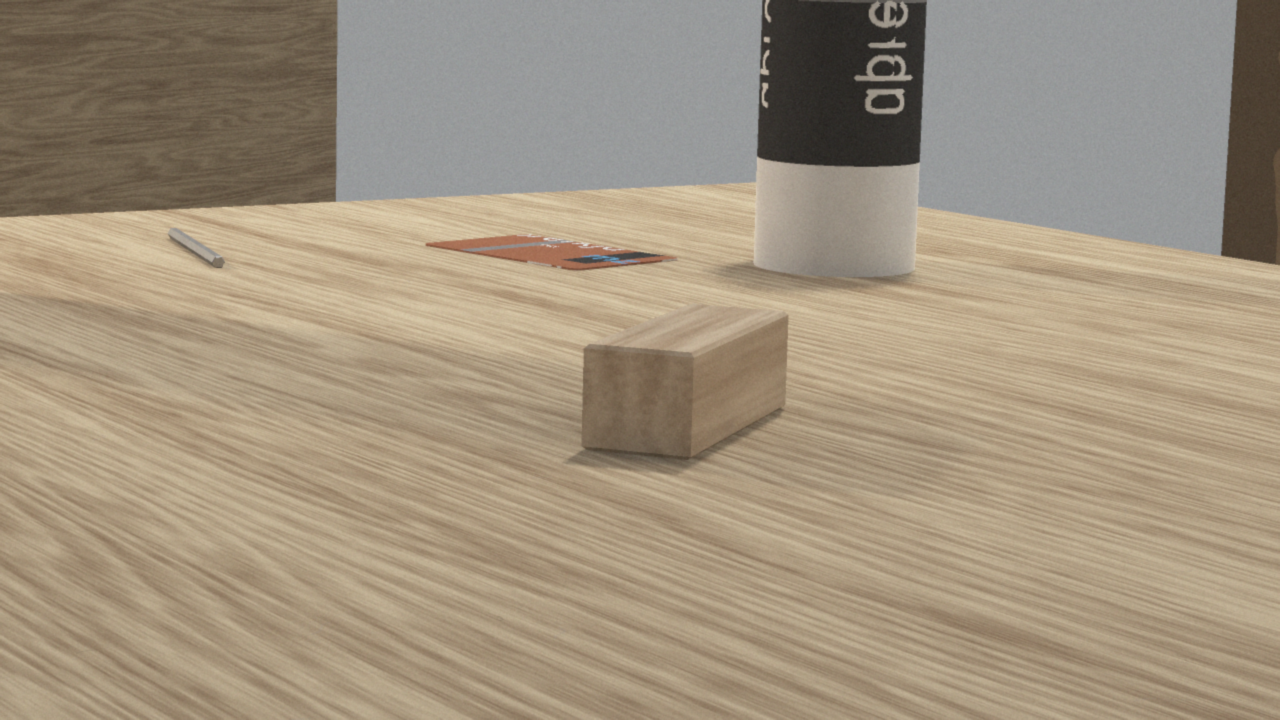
The estimated depth of the block @ <683, 380> from the camera is 0.65 meters.
Relative to the camera, the card @ <551, 252> sits at a depth of 1.03 meters.
Point <567, 244> lies at roughly 1.05 meters from the camera.
Relative to the camera, point <790, 251> sits at a depth of 0.99 meters.
From the viewpoint of this photo, point <751, 294> is 0.94 meters away.
Depth comparison of point <71, 527> and point <536, 421>: the farther is point <536, 421>.
Looking at point <1005, 537> and point <1263, 74>, the one further back is point <1263, 74>.
